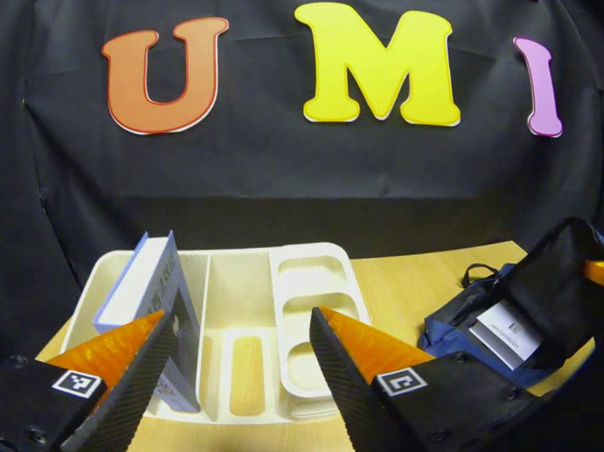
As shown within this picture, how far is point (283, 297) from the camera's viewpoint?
0.313 meters

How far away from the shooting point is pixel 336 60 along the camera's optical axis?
455 millimetres

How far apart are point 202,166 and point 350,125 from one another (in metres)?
0.328

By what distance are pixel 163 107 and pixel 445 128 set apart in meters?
0.619

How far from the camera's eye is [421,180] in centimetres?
56.8

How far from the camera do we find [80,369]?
6.6 cm

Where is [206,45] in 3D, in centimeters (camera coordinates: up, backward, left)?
(42.8, -43.7, 17.9)

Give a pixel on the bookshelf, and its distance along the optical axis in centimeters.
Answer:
(252,299), 39.3 centimeters

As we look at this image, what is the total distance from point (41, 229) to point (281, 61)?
2.625 ft

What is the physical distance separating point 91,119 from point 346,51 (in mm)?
599

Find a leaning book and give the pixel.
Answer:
(160, 299)

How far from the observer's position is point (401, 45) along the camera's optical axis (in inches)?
16.89

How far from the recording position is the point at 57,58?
35.2cm

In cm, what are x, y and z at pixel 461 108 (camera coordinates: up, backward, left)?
(27.1, -48.7, -37.3)

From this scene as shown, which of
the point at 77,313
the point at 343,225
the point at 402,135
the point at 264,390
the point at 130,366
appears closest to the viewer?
the point at 130,366

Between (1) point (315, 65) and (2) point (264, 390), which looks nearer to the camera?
(2) point (264, 390)

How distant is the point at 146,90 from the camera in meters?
0.459

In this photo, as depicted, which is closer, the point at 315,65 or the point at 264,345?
the point at 264,345

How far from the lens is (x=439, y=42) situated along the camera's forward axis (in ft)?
1.357
